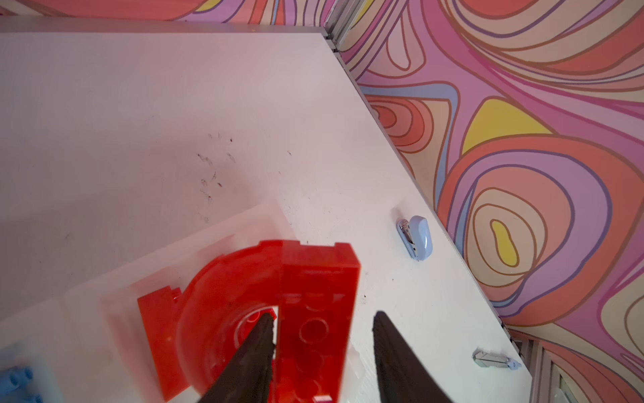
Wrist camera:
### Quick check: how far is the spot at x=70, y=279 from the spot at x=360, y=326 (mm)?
approx 264 millimeters

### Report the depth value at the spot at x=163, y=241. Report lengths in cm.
It's about 19.9 centimeters away.

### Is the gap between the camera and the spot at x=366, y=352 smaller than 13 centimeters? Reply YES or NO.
NO.

